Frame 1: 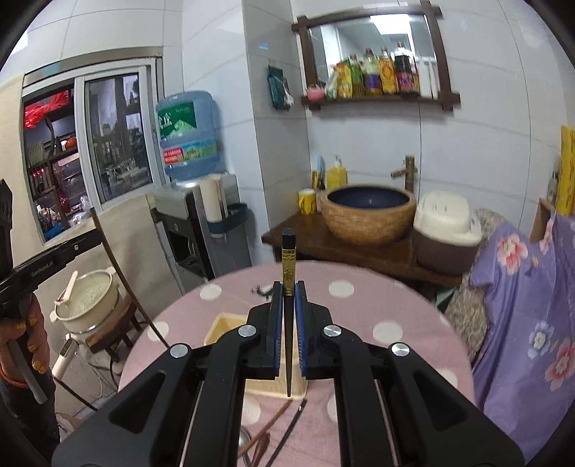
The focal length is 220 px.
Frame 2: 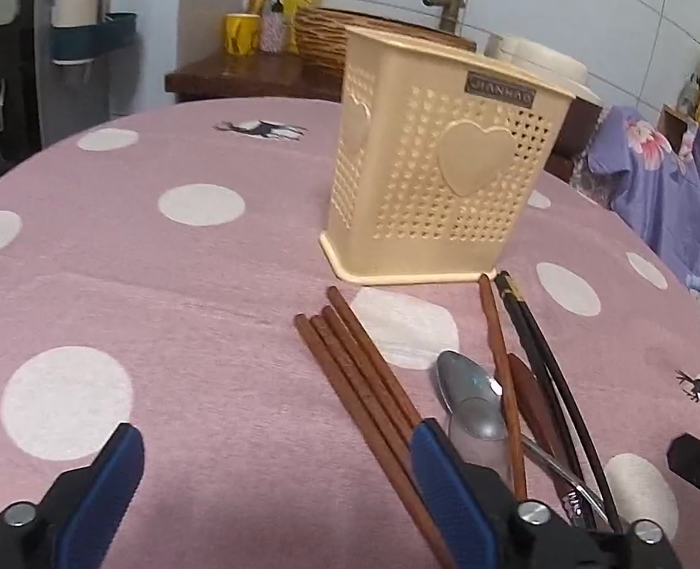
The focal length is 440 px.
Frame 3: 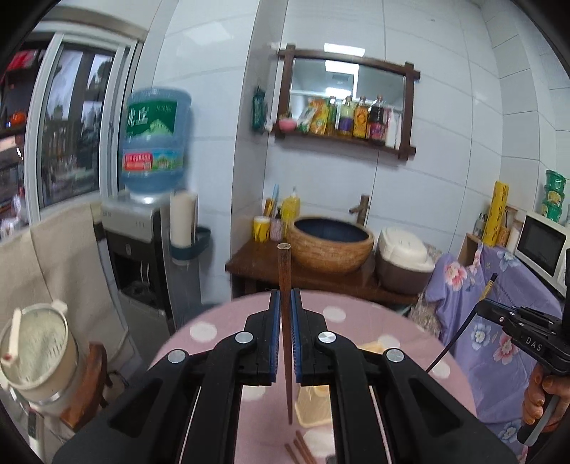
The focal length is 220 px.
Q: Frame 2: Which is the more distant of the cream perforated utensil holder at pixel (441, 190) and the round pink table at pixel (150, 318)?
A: The cream perforated utensil holder
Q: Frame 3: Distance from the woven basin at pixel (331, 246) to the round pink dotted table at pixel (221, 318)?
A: About 0.445 m
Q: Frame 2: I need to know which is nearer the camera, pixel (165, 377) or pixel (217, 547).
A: Pixel (217, 547)
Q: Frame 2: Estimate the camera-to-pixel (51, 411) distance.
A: About 0.161 m
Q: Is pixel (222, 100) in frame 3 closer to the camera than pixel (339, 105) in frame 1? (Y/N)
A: Y
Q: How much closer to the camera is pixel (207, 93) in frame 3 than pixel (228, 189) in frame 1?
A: 0.270 m
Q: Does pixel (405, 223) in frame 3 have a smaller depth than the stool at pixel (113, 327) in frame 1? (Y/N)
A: N
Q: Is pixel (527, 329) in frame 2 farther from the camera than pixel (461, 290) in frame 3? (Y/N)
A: N
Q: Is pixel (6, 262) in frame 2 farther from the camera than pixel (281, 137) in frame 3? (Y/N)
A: N
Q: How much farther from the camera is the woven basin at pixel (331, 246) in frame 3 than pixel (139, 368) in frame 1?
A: 0.411 m
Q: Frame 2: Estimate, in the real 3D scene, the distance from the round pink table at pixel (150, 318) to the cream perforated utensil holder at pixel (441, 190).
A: About 0.187 m
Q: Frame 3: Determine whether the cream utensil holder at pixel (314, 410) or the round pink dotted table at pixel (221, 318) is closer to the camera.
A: The cream utensil holder
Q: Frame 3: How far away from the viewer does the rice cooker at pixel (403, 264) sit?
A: About 0.677 m
